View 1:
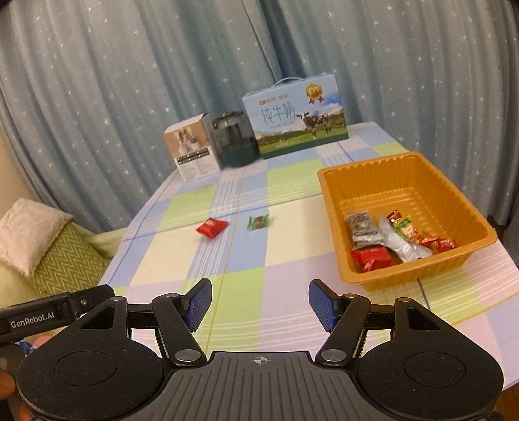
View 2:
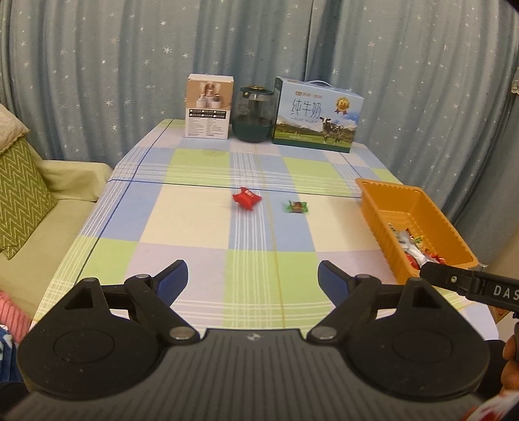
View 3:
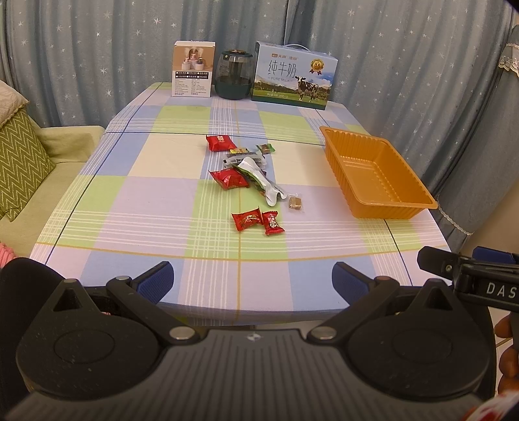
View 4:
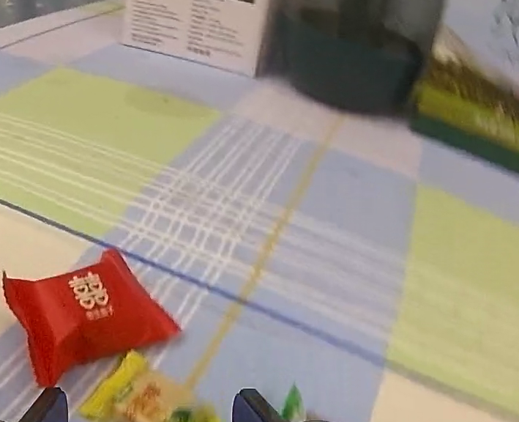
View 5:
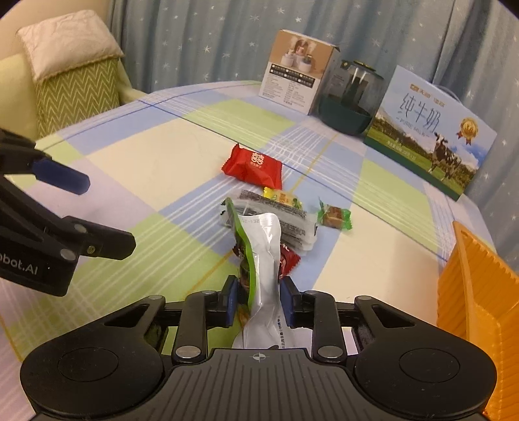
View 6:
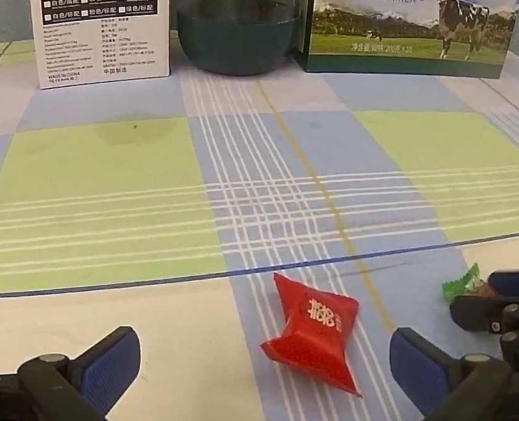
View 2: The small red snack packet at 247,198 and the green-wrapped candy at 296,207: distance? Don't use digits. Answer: ten centimetres
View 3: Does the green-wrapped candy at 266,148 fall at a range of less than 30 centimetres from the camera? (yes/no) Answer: no
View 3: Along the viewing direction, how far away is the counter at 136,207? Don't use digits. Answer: thirty-eight centimetres
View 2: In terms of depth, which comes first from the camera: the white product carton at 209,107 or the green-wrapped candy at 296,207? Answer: the green-wrapped candy
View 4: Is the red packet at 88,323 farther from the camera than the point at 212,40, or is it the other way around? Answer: the point at 212,40
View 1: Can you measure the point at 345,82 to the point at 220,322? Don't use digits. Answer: eighty-seven centimetres
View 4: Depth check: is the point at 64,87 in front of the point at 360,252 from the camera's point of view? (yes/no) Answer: no
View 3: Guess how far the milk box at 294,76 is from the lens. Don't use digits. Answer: seventy-three centimetres
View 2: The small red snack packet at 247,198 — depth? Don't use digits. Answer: forty-five centimetres
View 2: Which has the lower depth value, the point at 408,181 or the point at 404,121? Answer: the point at 404,121
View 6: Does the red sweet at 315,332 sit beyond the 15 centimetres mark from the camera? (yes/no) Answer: yes
